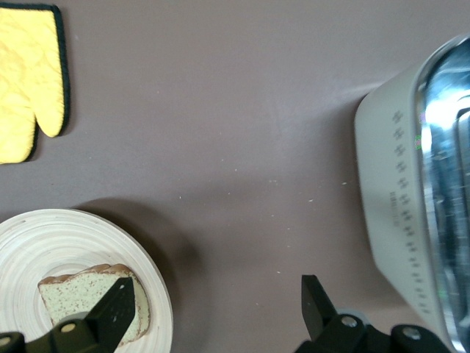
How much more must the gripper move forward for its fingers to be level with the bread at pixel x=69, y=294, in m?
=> 0.231
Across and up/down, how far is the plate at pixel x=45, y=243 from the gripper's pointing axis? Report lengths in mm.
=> left 270 / down 66
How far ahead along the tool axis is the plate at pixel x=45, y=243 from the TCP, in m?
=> 0.249
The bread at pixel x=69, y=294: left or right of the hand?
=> left
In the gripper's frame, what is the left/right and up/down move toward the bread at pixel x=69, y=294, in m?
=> left 0.229 / down 0.136
